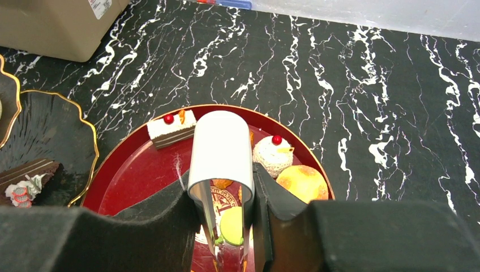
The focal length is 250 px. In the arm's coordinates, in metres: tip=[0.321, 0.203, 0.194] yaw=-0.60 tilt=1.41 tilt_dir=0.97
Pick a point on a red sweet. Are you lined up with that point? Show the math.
Red sweet: pixel (277, 138)
Going straight down, the gripper lands at: (227, 167)
Gap right in the picture ≈ 0.058 m
Gap up in the picture ≈ 0.100 m
Picture right, in the arm's axes = (cos(yaw), sin(yaw)) = (cos(-0.60), sin(-0.60)) = (0.825, -0.565)
Picture up, in the arm's axes = (-sin(yaw), cos(yaw)) = (0.565, 0.825)
Move = gap right × picture right + gap up × picture up = 0.058 × (0.825, -0.565) + 0.100 × (0.565, 0.825) = (0.104, 0.050) m
Target = tip + move = (0.321, 0.203) + (0.104, 0.050) = (0.425, 0.253) m
Distance to move = √(0.104² + 0.050²) = 0.115 m
Lined up (within 0.02 m)? 0.115 ≥ 0.02, so no
